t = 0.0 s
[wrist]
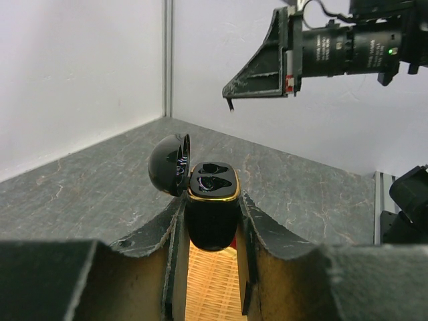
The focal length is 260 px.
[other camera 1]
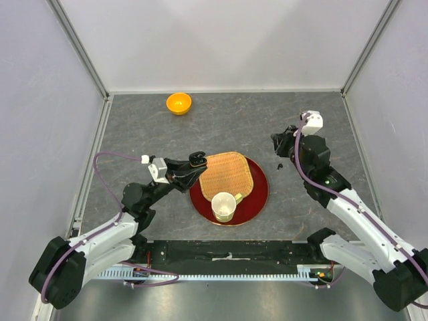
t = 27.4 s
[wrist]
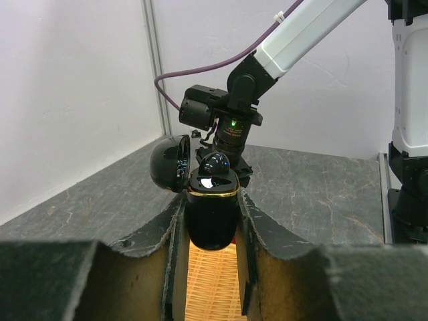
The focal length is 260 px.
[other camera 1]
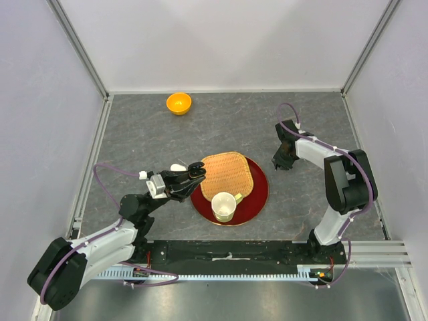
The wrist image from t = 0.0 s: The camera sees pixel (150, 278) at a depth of 2 inches.
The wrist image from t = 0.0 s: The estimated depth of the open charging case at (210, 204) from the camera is 4 inches.
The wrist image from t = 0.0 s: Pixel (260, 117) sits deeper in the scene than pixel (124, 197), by 12 inches.
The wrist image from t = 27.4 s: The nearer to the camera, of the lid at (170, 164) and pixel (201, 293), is the lid at (170, 164).
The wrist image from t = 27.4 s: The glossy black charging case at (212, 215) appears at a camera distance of 4 inches.
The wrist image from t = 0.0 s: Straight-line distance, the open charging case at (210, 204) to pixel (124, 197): 19 inches.
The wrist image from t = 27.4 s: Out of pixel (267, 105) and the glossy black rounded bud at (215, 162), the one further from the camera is pixel (267, 105).
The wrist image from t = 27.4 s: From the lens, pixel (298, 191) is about 23 inches away.
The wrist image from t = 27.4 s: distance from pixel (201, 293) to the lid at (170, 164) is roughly 12 inches
